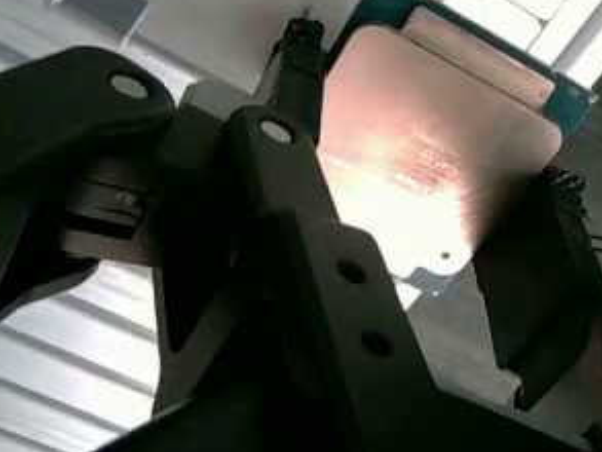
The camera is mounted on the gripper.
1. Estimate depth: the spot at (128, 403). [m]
0.499 meters
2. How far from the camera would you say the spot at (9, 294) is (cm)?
10.1 centimeters
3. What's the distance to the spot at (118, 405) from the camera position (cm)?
50.0 centimeters
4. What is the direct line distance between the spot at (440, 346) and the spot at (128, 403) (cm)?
114.4 centimeters
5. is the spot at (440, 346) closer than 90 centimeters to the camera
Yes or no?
no
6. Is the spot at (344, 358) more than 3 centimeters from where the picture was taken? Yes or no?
yes
